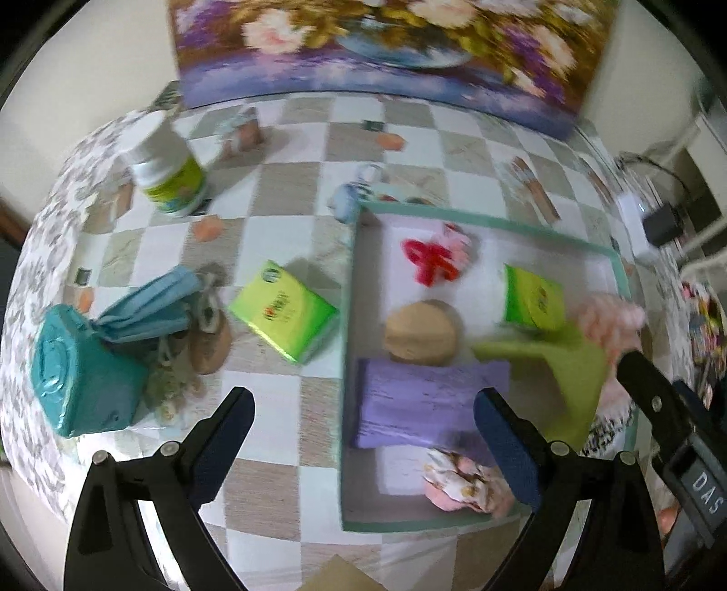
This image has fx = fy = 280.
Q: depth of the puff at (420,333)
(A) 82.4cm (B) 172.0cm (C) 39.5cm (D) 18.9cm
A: (D) 18.9cm
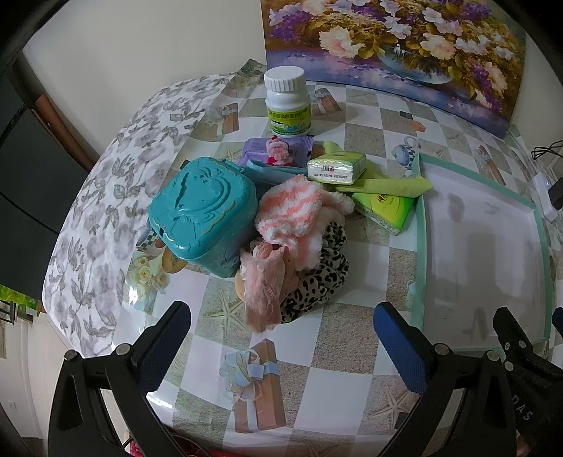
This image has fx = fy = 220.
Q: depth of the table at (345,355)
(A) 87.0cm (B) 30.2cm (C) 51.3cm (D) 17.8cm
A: (D) 17.8cm
